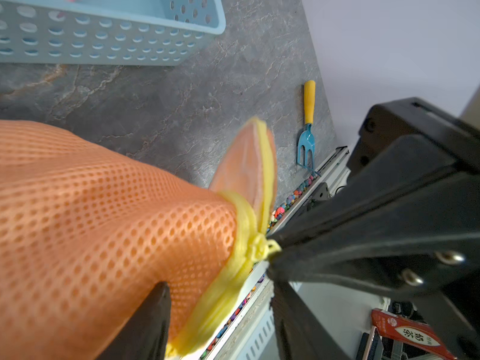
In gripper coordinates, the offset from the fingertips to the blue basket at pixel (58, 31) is one hundred fifteen millimetres to the left, one hundred ten millimetres up and one hundred ten millimetres forward.
